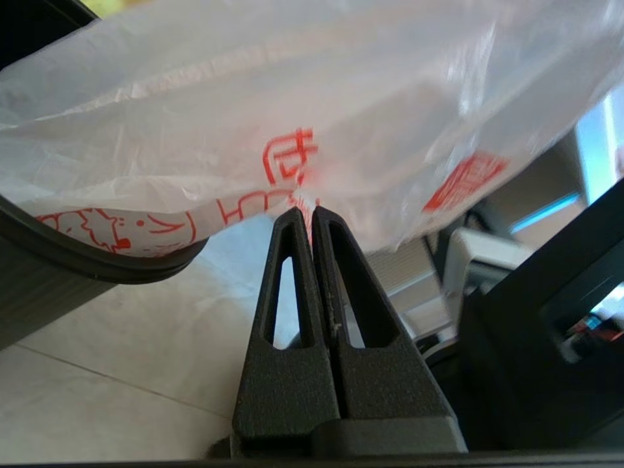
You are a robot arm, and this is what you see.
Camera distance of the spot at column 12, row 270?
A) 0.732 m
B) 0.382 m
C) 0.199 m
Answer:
C) 0.199 m
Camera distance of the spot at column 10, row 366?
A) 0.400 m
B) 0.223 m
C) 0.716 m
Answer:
A) 0.400 m
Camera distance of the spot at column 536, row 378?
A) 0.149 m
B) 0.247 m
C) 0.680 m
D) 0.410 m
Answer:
D) 0.410 m
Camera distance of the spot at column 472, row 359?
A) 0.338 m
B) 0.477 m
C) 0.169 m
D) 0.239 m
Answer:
B) 0.477 m
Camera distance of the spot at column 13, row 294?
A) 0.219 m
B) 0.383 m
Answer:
A) 0.219 m
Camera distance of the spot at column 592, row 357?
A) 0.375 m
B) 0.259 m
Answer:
A) 0.375 m
